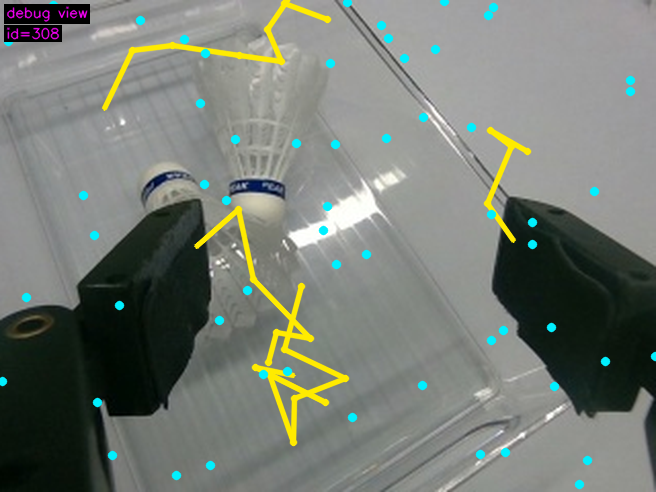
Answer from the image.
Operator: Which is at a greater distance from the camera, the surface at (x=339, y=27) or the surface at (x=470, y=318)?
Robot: surface at (x=339, y=27)
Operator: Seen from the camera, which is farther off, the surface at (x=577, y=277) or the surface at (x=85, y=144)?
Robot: surface at (x=85, y=144)
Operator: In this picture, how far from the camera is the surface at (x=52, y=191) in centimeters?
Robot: 21.8
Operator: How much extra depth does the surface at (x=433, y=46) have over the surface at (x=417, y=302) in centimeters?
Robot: 8.0
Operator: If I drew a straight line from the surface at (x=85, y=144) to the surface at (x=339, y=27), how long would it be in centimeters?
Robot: 17.2
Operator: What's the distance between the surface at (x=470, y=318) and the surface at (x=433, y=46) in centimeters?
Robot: 18.4
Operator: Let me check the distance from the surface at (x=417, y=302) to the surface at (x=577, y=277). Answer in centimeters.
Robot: 13.2
